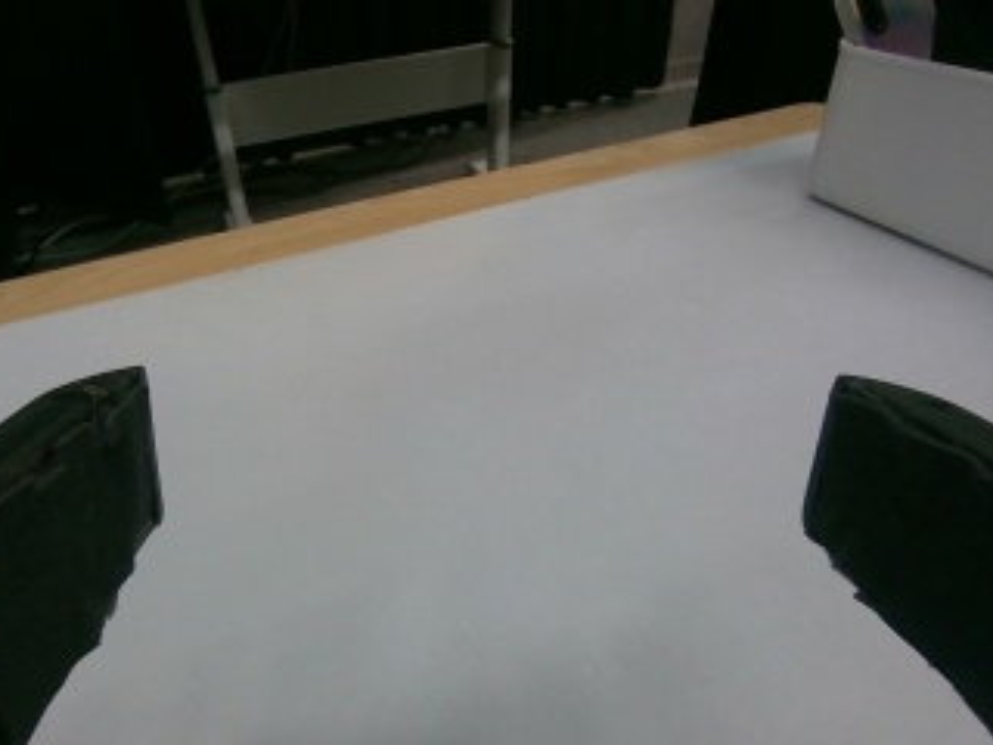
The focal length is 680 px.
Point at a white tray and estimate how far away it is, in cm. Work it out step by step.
Position in the image: (941, 172)
Opposite edges: (940, 249), (977, 73)
Apparent size = √((977 - 940)² + (249 - 73)²) = 180 px
Actual size ≈ 9.1 cm
Depth = focal length · actual size / apparent size = 680 · 9.1 / 180 = 34.4 cm
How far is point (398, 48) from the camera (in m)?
1.92
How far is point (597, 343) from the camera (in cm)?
33.0
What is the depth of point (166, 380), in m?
0.32
